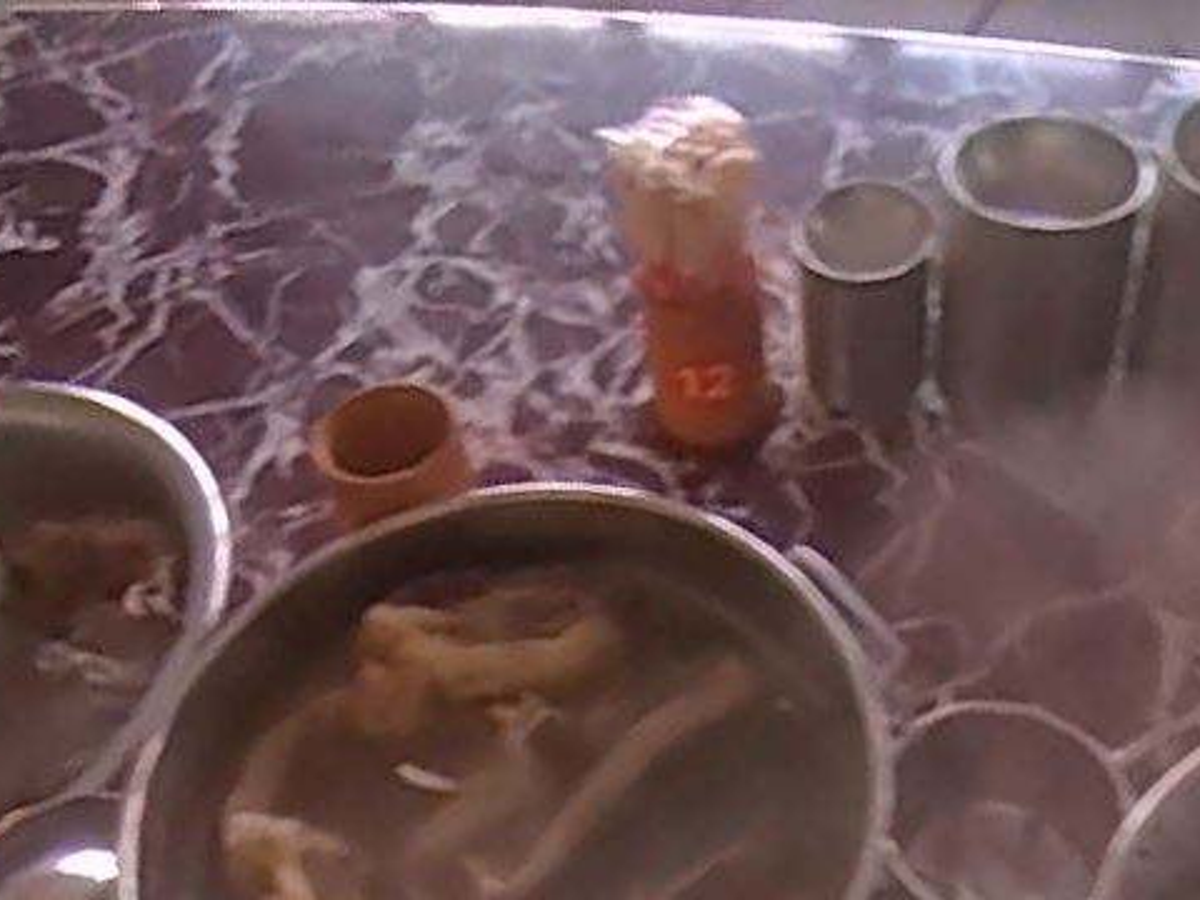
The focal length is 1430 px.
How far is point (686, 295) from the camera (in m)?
0.86
